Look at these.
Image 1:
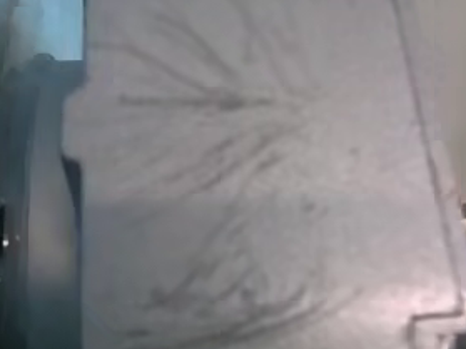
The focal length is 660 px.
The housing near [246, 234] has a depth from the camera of 6 centimetres.
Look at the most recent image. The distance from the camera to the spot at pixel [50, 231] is 7 centimetres.
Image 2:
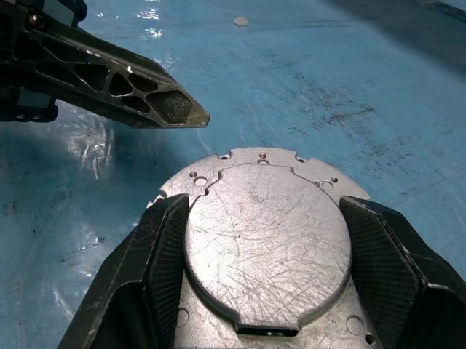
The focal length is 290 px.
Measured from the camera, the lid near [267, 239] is 9 centimetres away.
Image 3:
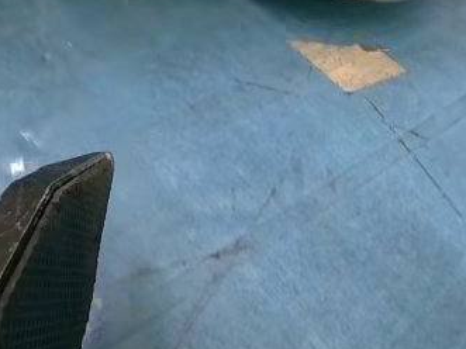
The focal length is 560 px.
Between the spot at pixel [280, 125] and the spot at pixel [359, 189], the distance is 3 centimetres.
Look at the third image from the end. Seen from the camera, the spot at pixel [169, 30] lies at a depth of 6 centimetres.
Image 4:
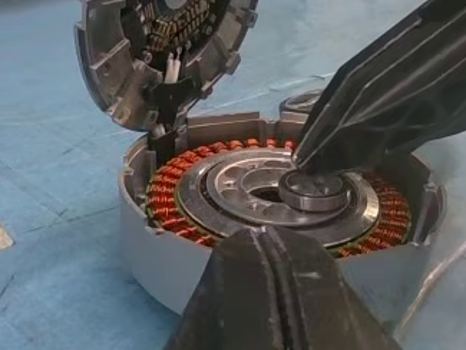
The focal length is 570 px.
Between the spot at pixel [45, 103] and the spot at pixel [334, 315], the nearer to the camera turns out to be the spot at pixel [334, 315].
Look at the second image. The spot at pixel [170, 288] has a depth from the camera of 8 centimetres.
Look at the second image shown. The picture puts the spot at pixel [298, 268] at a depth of 8 centimetres.
